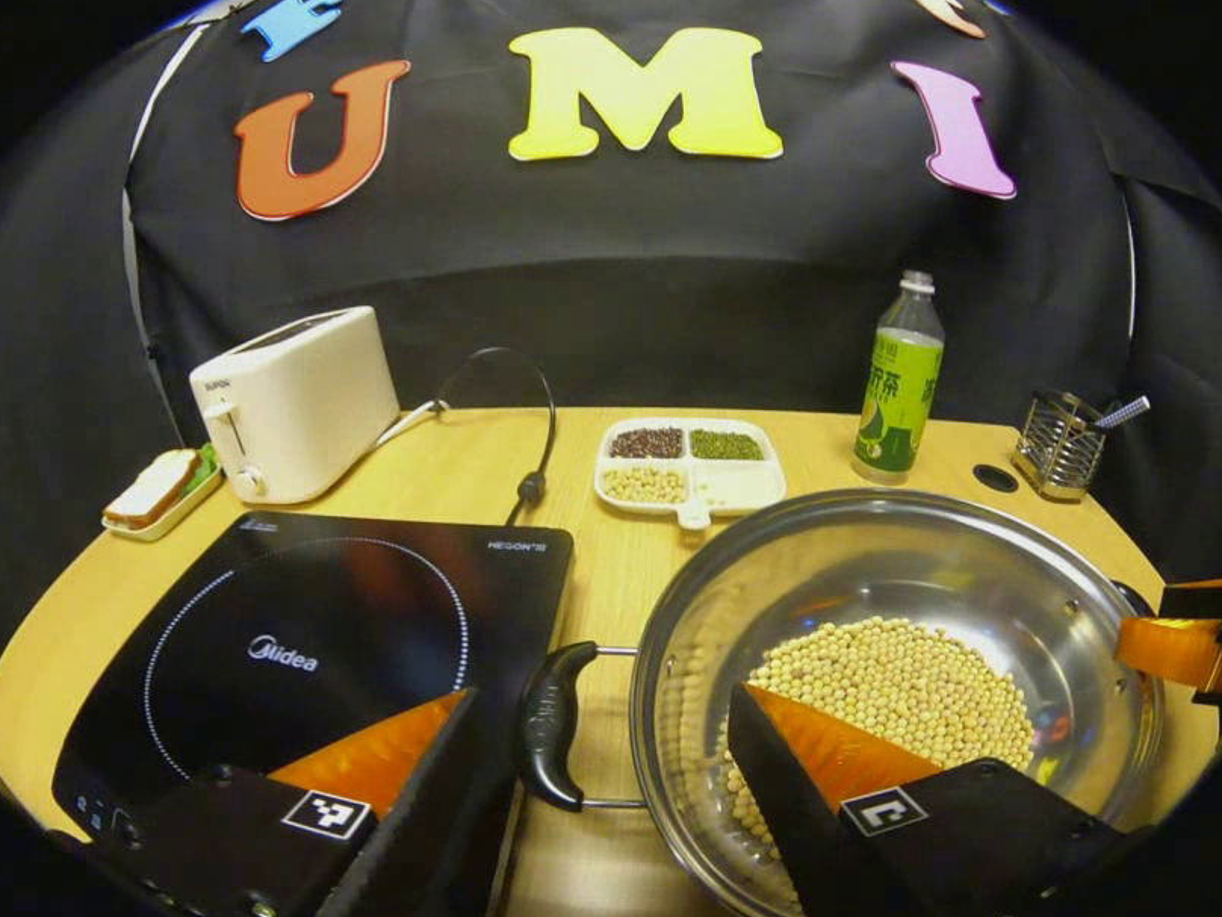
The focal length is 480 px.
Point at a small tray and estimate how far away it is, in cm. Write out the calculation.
Position in the image: (729, 484)
Edges: (593, 473), (782, 473)
Apparent size = 782 - 593 = 189 px
Physical size ≈ 14.9 cm
Distance from the camera = focal length · physical size / apparent size = 480 · 14.9 / 189 = 37.8 cm
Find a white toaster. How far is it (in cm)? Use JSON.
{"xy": [292, 391], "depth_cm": 33.1}
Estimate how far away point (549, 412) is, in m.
0.53
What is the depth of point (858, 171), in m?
0.41
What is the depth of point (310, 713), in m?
0.15
